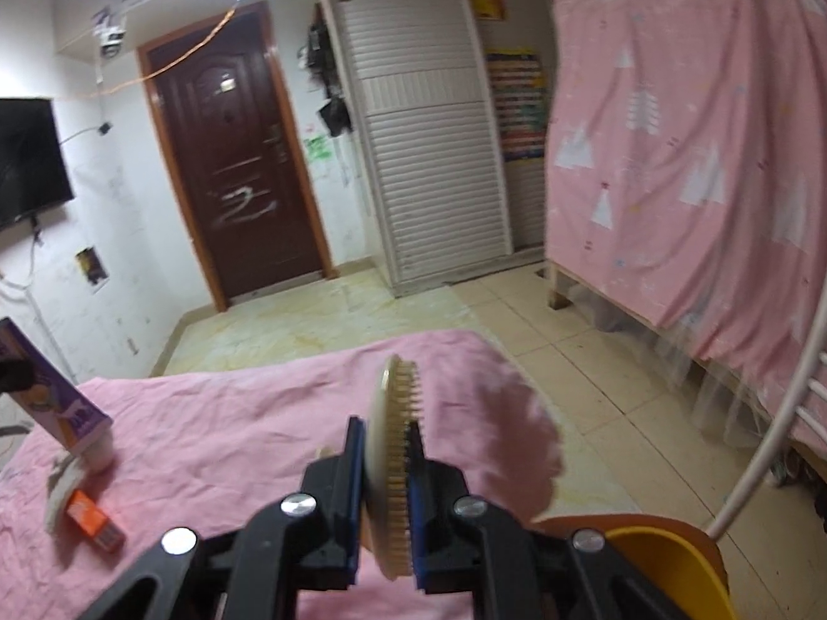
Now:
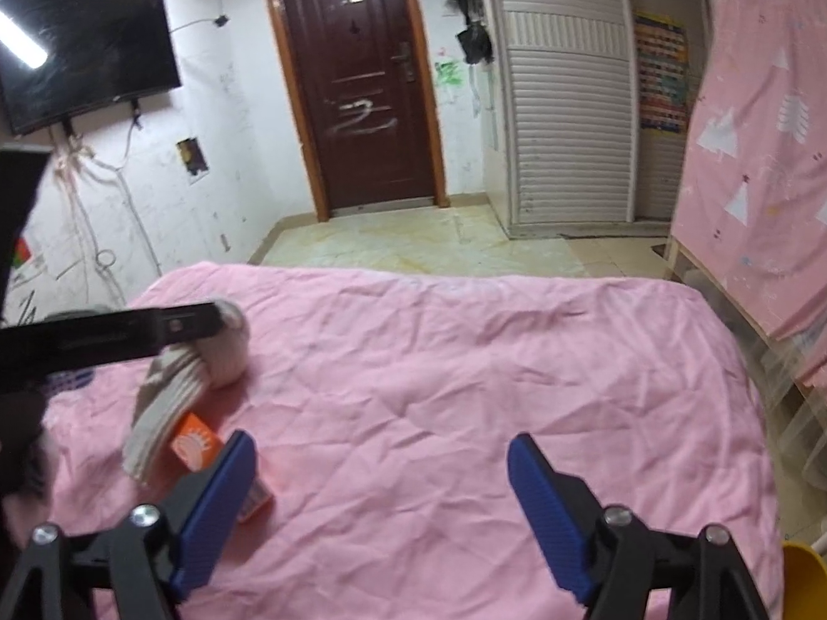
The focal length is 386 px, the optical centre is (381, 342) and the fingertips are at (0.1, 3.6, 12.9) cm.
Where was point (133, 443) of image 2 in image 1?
[47, 514]
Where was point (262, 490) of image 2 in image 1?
[119, 531]
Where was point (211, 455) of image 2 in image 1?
[89, 515]
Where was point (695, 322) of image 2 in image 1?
[432, 366]
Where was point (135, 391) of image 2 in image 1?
[47, 482]
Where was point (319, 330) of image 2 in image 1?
[157, 425]
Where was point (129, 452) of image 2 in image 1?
[45, 520]
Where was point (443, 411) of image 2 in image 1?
[219, 470]
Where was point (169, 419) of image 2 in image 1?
[65, 495]
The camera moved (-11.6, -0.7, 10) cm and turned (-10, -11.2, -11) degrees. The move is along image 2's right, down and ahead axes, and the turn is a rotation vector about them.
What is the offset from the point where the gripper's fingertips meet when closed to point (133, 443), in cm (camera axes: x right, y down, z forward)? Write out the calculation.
Same point in image 1: (47, 514)
Lens distortion: too large to triangulate
Estimated depth ≈ 18.5 cm
Right of the camera ≈ -14.4 cm
Down from the camera ≈ 5.9 cm
Offset = (right, down, depth) - fingertips = (-14.4, 5.9, 18.5) - (0.1, 3.6, 12.9) = (-14.5, 2.3, 5.6) cm
Between the fingers? no
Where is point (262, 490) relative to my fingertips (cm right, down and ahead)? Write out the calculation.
Same point in image 1: (119, 531)
Lens distortion: too large to triangulate
Estimated depth ≈ 16.9 cm
Right of the camera ≈ -5.7 cm
Down from the camera ≈ 7.1 cm
Offset = (right, down, depth) - fingertips = (-5.7, 7.1, 16.9) - (0.1, 3.6, 12.9) = (-5.8, 3.5, 4.0) cm
Between the fingers? no
